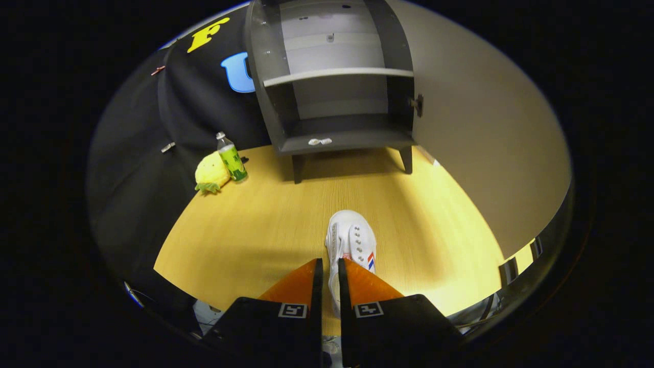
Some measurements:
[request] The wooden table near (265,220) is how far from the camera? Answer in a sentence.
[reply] Along the camera's viewing axis, the wooden table near (265,220) is 37.3 cm out.
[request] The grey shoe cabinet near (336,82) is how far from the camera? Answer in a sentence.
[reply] Along the camera's viewing axis, the grey shoe cabinet near (336,82) is 46.4 cm out.
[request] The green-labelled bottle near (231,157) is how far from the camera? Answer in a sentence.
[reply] Along the camera's viewing axis, the green-labelled bottle near (231,157) is 44.5 cm out.
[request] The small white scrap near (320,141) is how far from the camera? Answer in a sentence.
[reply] Along the camera's viewing axis, the small white scrap near (320,141) is 39.4 cm out.
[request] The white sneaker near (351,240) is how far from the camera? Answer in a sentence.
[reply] Along the camera's viewing axis, the white sneaker near (351,240) is 24.5 cm out.
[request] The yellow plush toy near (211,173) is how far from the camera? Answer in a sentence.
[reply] Along the camera's viewing axis, the yellow plush toy near (211,173) is 45.3 cm out.
